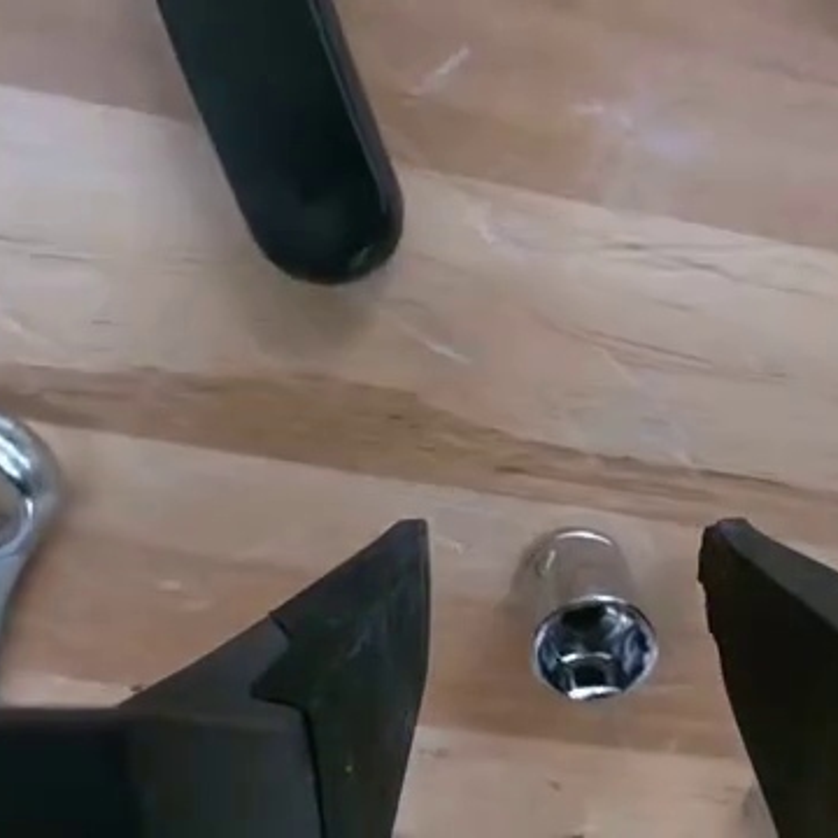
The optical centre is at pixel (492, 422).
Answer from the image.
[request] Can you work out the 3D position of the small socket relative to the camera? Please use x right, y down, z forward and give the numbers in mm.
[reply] [11, 30, 106]
